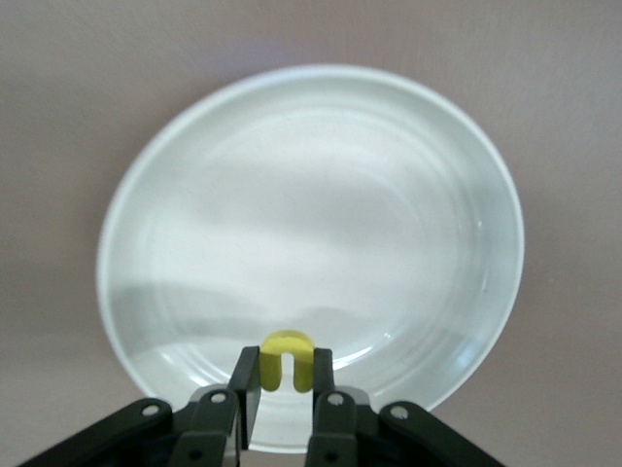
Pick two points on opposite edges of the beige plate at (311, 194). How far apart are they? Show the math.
True size ≈ 18.9 cm
Edges: (101, 235), (523, 238)
Size in pixels = √((523 − 101)² + (238 − 235)²) = 422 px
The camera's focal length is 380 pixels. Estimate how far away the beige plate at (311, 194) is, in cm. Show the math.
Distance = focal length × true size ÷ size in pixels = 380 × 18.9 ÷ 422 = 17.0 cm
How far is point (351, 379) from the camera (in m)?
0.218
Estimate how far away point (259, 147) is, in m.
0.165
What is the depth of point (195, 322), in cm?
19.1
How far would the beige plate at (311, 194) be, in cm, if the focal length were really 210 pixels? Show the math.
Distance = focal length × true size ÷ size in pixels = 210 × 18.9 ÷ 422 = 9.4 cm
